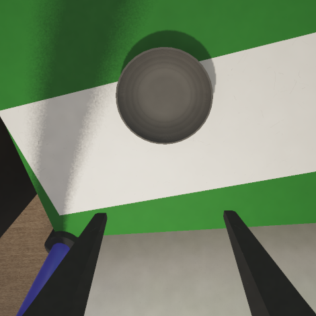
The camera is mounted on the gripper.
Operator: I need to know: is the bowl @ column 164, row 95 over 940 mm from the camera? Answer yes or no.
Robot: no
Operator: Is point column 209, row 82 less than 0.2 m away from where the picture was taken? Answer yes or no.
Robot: no
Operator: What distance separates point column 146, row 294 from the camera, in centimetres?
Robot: roughly 58.6 cm
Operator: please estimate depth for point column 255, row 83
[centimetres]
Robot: roughly 37.0 cm
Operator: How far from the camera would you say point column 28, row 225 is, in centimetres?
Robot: roughly 148.4 cm
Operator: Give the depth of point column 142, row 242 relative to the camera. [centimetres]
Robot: roughly 73.3 cm
